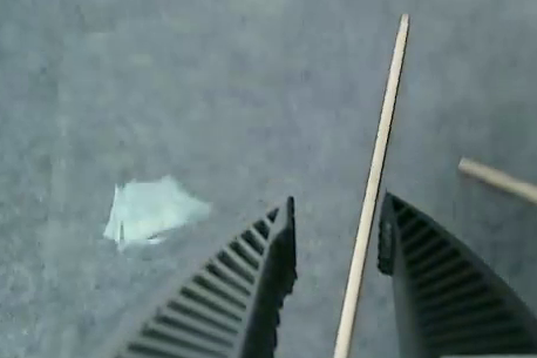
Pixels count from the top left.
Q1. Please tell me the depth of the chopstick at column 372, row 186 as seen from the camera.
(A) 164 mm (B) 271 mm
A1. B

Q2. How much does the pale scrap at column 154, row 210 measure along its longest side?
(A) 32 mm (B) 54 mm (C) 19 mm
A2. B

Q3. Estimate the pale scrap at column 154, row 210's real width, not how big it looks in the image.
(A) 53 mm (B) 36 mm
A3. B

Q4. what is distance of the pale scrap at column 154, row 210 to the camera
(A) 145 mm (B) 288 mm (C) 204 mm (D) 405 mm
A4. B

